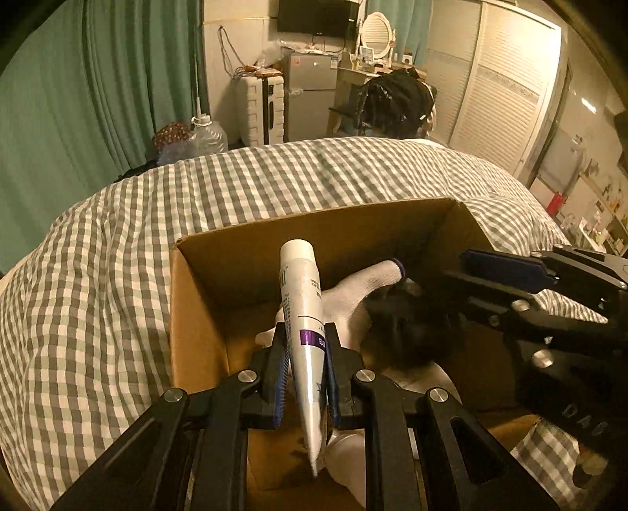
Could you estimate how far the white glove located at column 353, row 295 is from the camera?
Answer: About 17.1 cm
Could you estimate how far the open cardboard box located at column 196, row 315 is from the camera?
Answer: About 14.1 cm
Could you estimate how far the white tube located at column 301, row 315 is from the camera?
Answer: About 10.2 cm
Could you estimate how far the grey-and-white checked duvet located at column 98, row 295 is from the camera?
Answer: About 17.0 cm
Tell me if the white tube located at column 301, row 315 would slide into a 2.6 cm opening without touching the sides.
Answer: Yes
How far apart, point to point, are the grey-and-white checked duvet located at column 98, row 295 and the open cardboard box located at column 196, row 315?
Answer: About 13.4 cm
